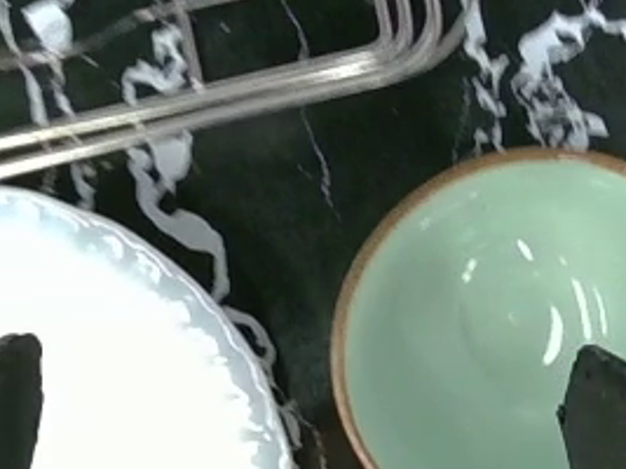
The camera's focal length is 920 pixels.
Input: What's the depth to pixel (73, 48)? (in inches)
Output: Close to 12.7 inches.
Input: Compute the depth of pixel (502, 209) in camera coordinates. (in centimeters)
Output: Depth: 27.8 centimeters.
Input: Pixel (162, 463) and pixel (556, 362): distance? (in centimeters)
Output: Estimated: 13.6 centimeters.
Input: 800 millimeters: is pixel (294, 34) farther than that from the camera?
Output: no
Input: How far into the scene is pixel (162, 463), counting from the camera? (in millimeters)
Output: It's about 312 millimeters away.
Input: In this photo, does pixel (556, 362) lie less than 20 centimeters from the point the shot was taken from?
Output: no
